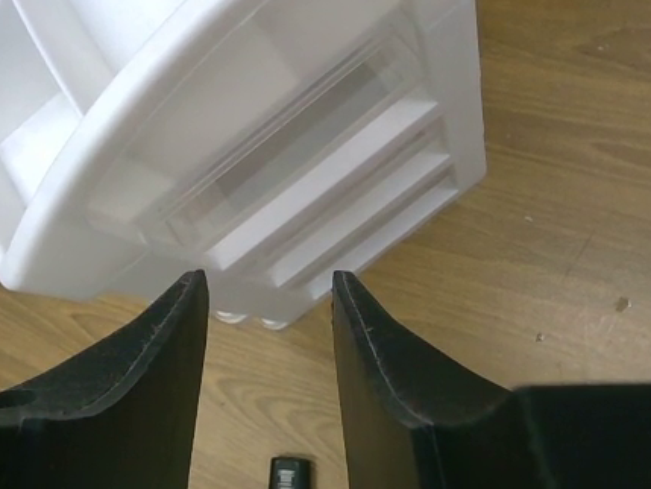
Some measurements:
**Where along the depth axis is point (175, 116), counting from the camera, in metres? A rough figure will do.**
About 0.16 metres.

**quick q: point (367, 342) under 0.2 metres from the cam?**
Yes.

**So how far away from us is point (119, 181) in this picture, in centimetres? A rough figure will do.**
About 16 centimetres.

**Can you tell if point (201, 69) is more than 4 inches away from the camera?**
Yes.

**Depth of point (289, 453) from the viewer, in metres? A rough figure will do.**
About 0.37 metres.

